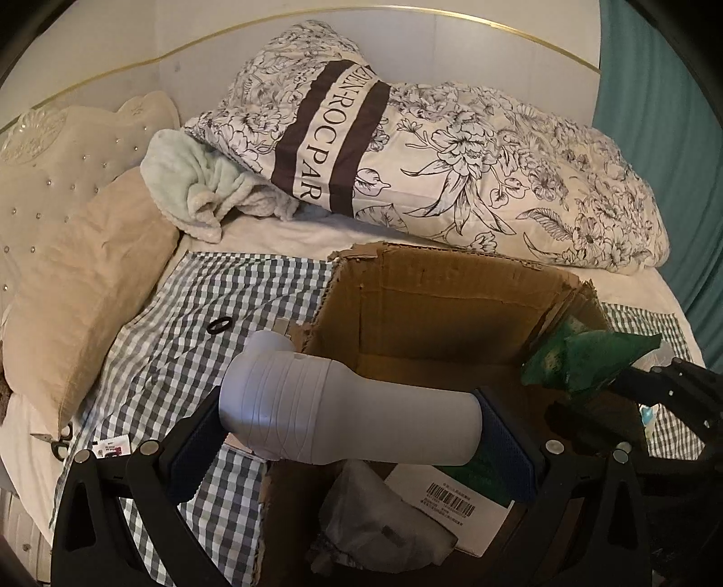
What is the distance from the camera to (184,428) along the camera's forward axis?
0.239 ft

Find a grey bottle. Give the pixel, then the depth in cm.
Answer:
(344,420), 8.6 cm

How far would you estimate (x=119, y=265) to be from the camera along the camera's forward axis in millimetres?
320

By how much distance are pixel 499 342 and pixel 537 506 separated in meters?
0.243

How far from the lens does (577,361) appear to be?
0.340 ft

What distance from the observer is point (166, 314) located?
13.91 inches

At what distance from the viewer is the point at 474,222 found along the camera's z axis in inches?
15.02

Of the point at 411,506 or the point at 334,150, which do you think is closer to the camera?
the point at 411,506

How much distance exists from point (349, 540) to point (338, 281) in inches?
6.20

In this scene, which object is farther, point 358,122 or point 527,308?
point 358,122

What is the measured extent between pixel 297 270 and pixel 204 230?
231 millimetres

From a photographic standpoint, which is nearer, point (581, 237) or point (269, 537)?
point (269, 537)

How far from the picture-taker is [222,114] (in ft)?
1.259

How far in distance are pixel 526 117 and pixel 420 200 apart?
0.449 metres

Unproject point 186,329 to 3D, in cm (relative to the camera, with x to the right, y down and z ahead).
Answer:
(-22.3, 2.7, 33.3)

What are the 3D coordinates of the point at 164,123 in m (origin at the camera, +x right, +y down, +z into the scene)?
(-0.916, -0.916, 0.907)

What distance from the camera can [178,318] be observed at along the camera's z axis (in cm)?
34.7

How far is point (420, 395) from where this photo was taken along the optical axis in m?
0.098
